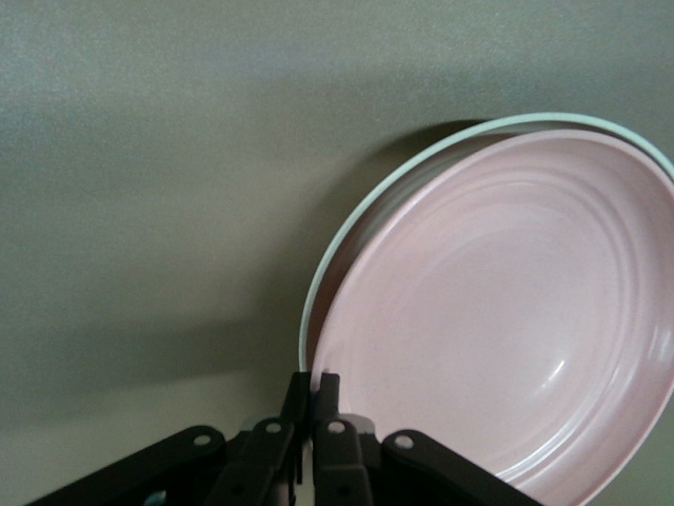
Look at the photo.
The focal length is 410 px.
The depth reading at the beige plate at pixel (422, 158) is 162 mm.
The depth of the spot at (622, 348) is 204 mm.
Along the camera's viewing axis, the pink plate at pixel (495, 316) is 189 mm out.
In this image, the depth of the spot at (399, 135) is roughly 171 mm.
